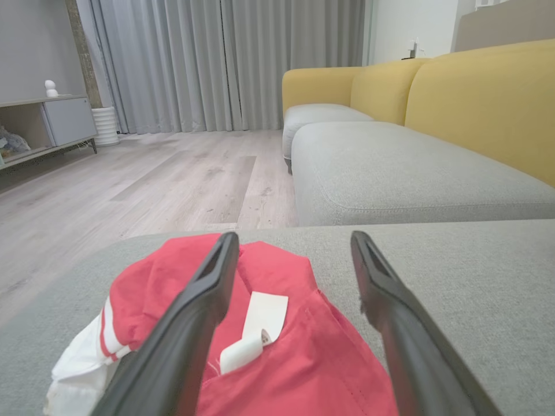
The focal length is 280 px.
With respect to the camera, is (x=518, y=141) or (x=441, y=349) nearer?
(x=441, y=349)

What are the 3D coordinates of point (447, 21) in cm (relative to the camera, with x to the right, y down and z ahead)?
(97.2, -107.3, 156.1)

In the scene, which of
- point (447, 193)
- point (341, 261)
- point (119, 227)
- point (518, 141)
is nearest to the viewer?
point (341, 261)

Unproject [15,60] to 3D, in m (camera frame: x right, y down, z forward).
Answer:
(-1.964, -1.112, 2.168)

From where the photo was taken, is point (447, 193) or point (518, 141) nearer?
point (447, 193)

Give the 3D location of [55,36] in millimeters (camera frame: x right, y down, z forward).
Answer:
(-1969, -1528, 2573)

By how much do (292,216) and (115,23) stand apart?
3297mm

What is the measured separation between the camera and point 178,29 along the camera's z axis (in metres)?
3.171

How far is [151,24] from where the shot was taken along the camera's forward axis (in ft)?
10.325

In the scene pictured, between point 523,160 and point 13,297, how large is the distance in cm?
154.1

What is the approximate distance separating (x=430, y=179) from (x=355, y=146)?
31.9cm

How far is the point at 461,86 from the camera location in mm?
1013

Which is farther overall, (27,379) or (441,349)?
(27,379)

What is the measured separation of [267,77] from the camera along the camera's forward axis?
336.9cm

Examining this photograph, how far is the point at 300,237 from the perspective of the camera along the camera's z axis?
36.9 cm

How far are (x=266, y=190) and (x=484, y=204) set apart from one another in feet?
3.739

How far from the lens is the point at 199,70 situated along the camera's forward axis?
10.937 ft

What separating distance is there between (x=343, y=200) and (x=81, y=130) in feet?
8.513

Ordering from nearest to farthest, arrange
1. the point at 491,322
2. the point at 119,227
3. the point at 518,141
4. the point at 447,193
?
the point at 491,322 < the point at 447,193 < the point at 518,141 < the point at 119,227

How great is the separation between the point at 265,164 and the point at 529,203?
1.667 meters

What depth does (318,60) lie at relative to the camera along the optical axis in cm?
329.9

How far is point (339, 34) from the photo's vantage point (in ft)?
10.471

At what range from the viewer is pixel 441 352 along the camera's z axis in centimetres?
5.8
